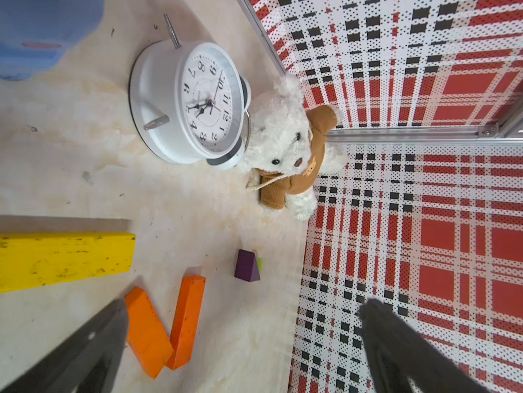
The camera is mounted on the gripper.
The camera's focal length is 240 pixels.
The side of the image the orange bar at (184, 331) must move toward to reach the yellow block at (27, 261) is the left.
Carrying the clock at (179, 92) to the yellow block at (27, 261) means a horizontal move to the left in the frame.
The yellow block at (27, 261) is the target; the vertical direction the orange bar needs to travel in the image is up.
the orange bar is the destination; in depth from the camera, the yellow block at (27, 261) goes farther
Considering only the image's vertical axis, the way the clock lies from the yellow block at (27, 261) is up.
